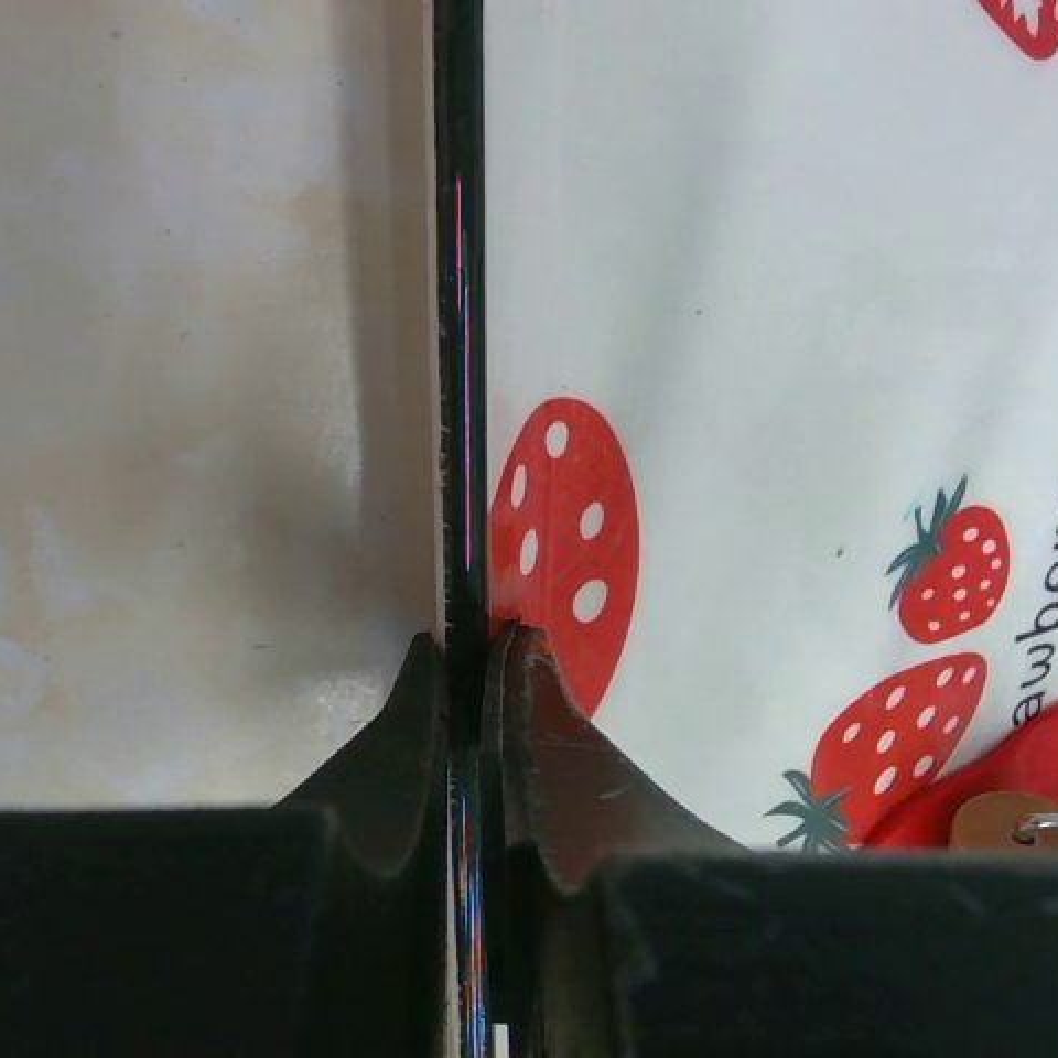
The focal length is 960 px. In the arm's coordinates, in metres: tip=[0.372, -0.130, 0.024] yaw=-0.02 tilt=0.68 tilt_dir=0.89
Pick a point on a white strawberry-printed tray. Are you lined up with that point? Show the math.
White strawberry-printed tray: at (946, 292)
Where the gripper would land if lowered straight down: (466, 634)
Gap right in the image ≈ 0.094 m
Gap up in the image ≈ 0.051 m
Image right, in the arm's axes = (cos(yaw), sin(yaw)) = (cos(-0.02), sin(-0.02)) = (1.000, -0.020)
Image up, in the arm's axes = (-sin(yaw), cos(yaw)) = (0.020, 1.000)
Move = gap right × image right + gap up × image up = 0.094 × (1.000, -0.020) + 0.051 × (0.020, 1.000) = (0.095, 0.049) m
New position = tip + move = (0.372, -0.130) + (0.095, 0.049) = (0.467, -0.081) m
Length of the move = √(0.095² + 0.049²) = 0.107 m
Lined up (within 0.02 m)? 0.107 ≥ 0.02, so no
